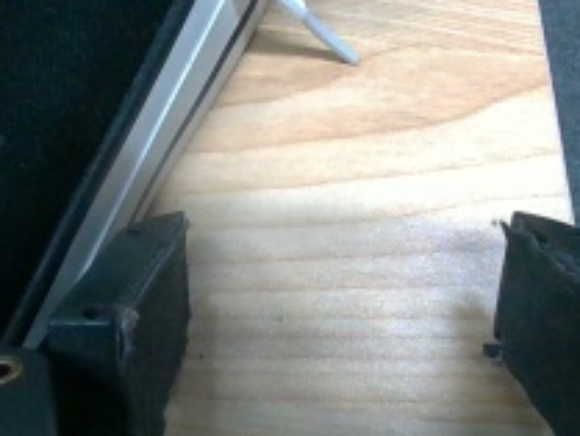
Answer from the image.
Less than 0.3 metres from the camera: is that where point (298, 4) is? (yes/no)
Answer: Yes.
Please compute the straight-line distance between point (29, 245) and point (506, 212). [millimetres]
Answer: 91 millimetres.
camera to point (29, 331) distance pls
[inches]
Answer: 3.3 inches.
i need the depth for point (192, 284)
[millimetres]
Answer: 118 millimetres.
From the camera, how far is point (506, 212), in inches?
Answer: 4.9 inches.
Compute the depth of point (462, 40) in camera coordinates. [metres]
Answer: 0.149 metres.
